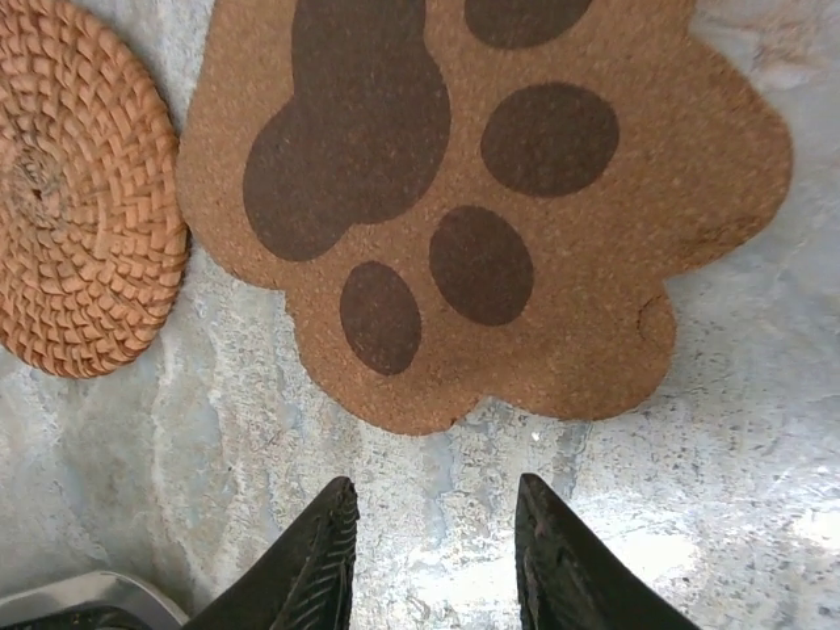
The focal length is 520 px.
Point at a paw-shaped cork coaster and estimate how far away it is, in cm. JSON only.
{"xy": [486, 197], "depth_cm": 10.0}
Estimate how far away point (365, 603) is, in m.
0.141
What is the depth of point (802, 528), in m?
0.097
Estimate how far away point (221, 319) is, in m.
0.139
